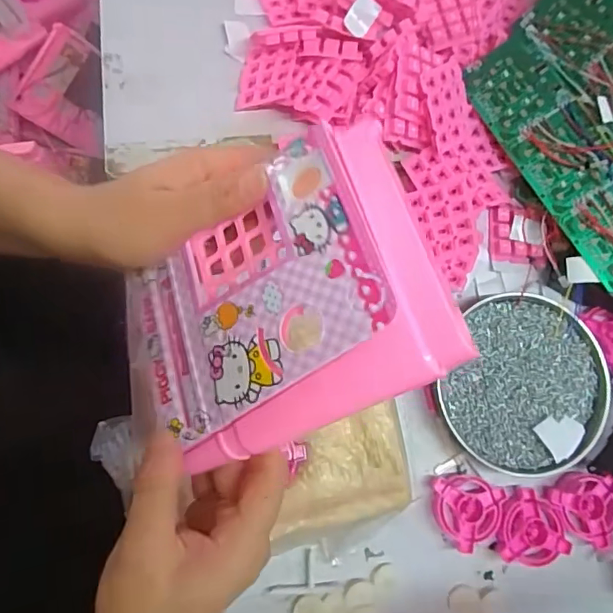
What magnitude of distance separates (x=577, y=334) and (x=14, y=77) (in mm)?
762

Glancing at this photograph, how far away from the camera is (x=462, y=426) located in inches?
15.35

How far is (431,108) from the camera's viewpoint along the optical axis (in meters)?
0.39

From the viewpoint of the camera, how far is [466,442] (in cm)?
38.6

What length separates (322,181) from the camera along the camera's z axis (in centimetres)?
23.5

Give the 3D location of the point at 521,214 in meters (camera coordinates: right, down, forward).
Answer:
(0.181, -0.078, 0.425)

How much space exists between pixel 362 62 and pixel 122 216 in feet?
0.80

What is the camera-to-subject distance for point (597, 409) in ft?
1.29

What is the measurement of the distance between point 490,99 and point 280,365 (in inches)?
12.52

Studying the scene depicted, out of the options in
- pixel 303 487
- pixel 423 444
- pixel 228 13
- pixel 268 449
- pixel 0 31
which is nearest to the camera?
pixel 268 449

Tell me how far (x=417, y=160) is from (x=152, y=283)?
0.24m

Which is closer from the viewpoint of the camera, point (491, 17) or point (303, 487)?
point (303, 487)

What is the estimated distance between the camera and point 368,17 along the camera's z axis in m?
0.39

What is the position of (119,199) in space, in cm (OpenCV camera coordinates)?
(-9.6, -5.5, 25.8)

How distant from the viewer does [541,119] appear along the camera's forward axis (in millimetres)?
407

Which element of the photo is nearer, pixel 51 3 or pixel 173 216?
pixel 173 216

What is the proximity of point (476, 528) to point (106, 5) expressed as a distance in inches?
20.47

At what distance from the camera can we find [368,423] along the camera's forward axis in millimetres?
369

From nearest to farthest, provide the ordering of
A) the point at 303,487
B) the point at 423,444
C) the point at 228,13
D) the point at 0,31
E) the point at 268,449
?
the point at 268,449 → the point at 303,487 → the point at 423,444 → the point at 228,13 → the point at 0,31

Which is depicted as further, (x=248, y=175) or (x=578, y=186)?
(x=578, y=186)

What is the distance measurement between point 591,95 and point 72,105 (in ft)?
2.19

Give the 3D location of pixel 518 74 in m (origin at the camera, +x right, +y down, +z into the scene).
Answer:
(0.173, -0.189, 0.411)

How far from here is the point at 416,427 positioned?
0.40m
